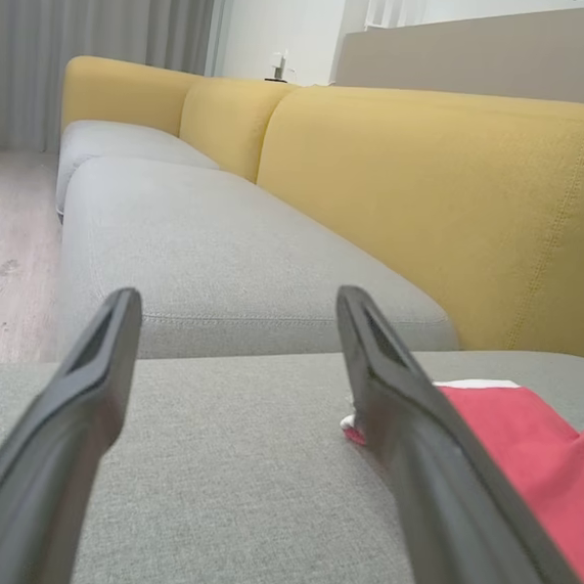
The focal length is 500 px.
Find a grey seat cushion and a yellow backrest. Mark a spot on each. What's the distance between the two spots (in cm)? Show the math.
Grey seat cushion: pixel (178, 232), depth ~ 80.9 cm
Yellow backrest: pixel (514, 198), depth ~ 74.5 cm
Gap across the image ~ 51.4 cm
Depth gap = 80.9 - 74.5 = 6.4 cm
Straight-line distance = sqrt(gap across the image**2 + depth gap**2) = sqrt(51.4**2 + 6.4**2) = 51.8 cm
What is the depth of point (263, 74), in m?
2.507
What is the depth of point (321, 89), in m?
1.458
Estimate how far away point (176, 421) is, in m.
0.334
